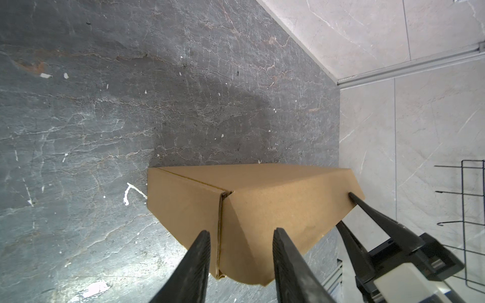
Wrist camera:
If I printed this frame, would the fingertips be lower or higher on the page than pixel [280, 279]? Higher
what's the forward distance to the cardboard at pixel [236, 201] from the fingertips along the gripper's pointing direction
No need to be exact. About 2 centimeters
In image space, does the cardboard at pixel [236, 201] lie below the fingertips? No
